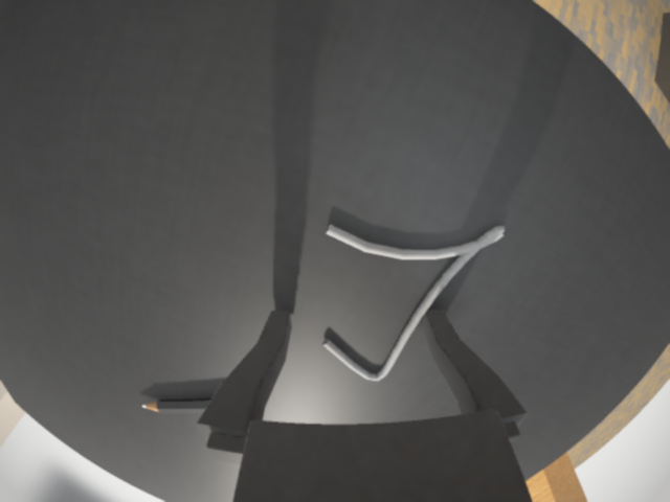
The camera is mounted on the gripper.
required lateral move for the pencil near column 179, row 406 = left
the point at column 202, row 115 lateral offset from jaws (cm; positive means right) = -6.3
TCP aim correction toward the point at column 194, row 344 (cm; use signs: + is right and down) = -9.0, 2.6
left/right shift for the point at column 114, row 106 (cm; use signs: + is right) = -11.0
